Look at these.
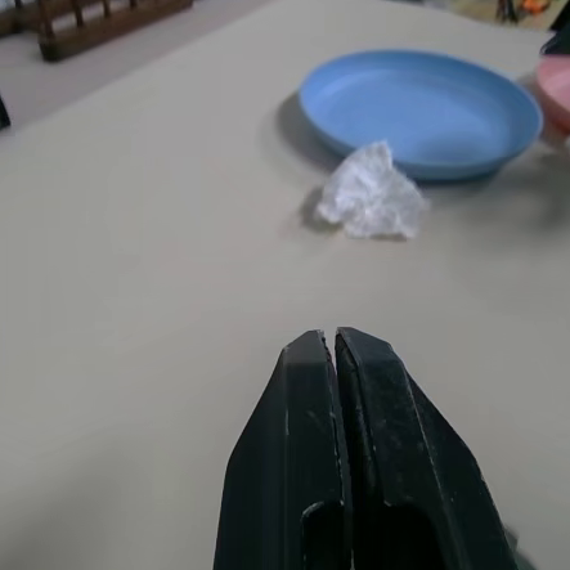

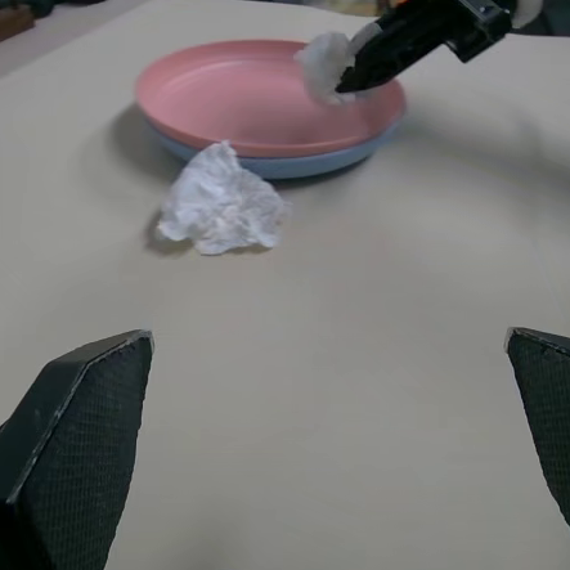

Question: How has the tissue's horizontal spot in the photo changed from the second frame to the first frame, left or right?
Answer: right

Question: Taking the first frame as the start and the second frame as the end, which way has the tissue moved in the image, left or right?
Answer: left

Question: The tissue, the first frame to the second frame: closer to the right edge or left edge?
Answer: left edge

